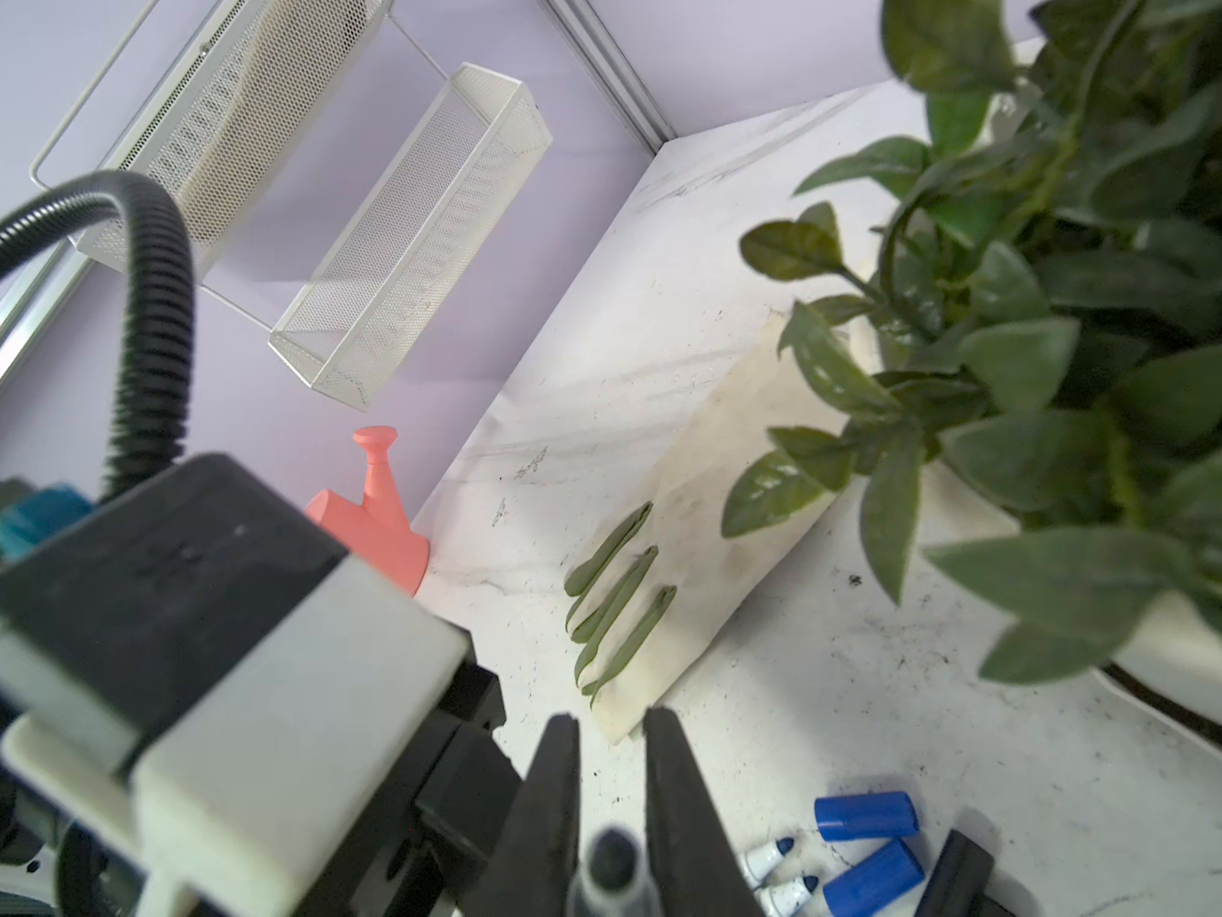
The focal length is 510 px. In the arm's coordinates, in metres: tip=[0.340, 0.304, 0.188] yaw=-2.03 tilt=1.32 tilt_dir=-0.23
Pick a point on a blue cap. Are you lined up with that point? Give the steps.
Blue cap: pixel (873, 813)
Where the gripper would land if lowered vertically: (601, 737)
Gap right in the picture ≈ -0.004 m
Gap up in the picture ≈ 0.010 m (as if seen from straight overhead; perspective puts the point's pixel below the landing spot)
Picture right, in the arm's axes = (cos(yaw), sin(yaw)) = (cos(-2.03), sin(-2.03)) = (-0.443, -0.896)
Picture up, in the arm's axes = (-sin(yaw), cos(yaw)) = (0.896, -0.443)
Move = gap right · picture right + gap up · picture up = -0.004 · (-0.443, -0.896) + 0.010 · (0.896, -0.443) = (0.011, -0.001) m
New position = tip + move = (0.340, 0.304) + (0.011, -0.001) = (0.351, 0.303) m
Distance to move = √(0.011² + (-0.001)²) = 0.011 m
Lined up (within 0.02 m)? 0.011 < 0.02, so yes
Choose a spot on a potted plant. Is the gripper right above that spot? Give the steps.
Potted plant: pixel (1102, 300)
Where the gripper would land if lowered vertically: (601, 737)
Gap right in the picture ≈ 0.100 m
Gap up in the picture ≈ 0.043 m
Picture right, in the arm's axes = (cos(yaw), sin(yaw)) = (cos(-2.03), sin(-2.03)) = (-0.443, -0.896)
Picture up, in the arm's axes = (-sin(yaw), cos(yaw)) = (0.896, -0.443)
Move = gap right · picture right + gap up · picture up = 0.100 · (-0.443, -0.896) + 0.043 · (0.896, -0.443) = (-0.006, -0.109) m
New position = tip + move = (0.340, 0.304) + (-0.006, -0.109) = (0.334, 0.195) m
Distance to move = √((-0.006)² + (-0.109)²) = 0.109 m
Lined up (within 0.02 m)? 0.109 ≥ 0.02, so no
